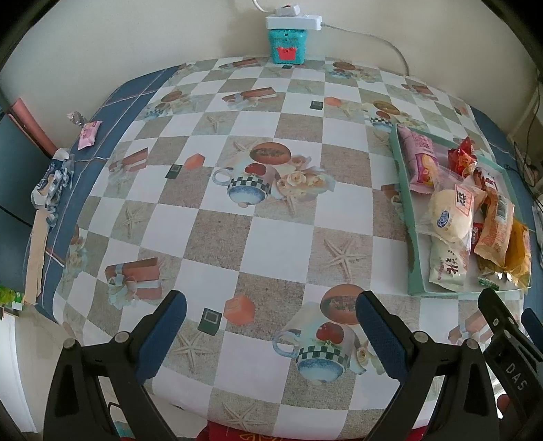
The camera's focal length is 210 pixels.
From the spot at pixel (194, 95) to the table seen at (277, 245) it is 34.4 cm.
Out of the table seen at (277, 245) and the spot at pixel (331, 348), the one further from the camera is the table seen at (277, 245).
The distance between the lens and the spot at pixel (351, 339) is 16.5 cm.
